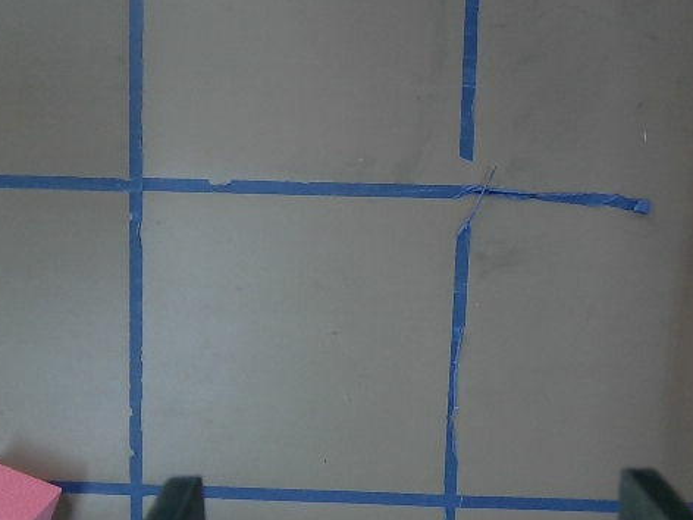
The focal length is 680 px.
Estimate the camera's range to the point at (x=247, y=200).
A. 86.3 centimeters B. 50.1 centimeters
B.
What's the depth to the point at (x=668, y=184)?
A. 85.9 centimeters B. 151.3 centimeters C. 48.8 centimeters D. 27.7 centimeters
C.
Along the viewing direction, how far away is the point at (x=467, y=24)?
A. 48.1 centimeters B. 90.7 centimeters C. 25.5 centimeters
A.
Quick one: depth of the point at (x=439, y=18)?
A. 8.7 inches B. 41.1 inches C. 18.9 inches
C.
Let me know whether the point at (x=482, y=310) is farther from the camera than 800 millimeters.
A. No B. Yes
A.
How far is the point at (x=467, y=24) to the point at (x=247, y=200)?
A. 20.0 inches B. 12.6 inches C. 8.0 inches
C.
